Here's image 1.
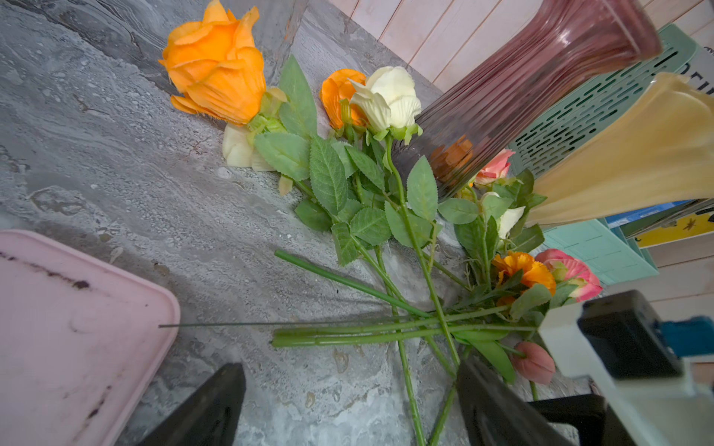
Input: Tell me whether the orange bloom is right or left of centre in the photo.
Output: left
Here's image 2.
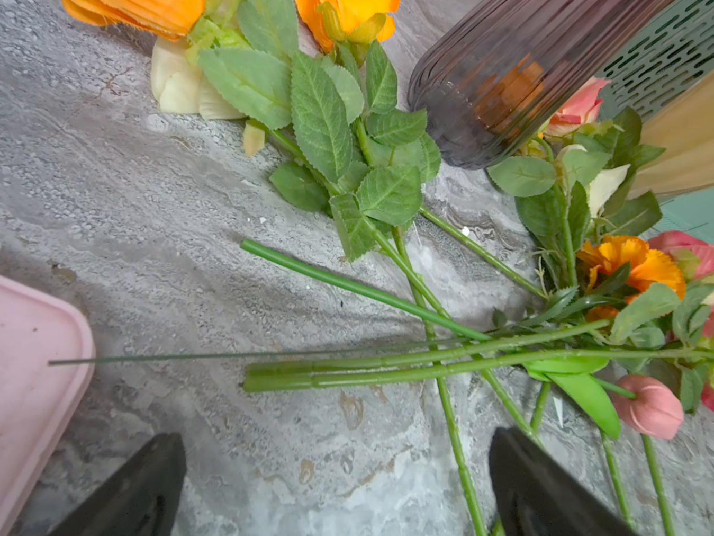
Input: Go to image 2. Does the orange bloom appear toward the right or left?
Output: right
